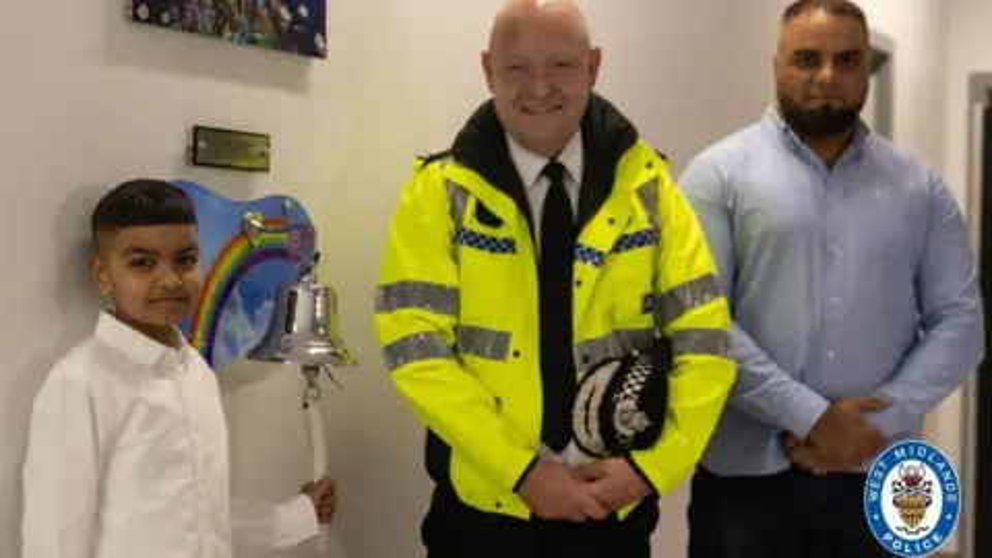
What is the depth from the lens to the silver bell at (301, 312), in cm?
179.2
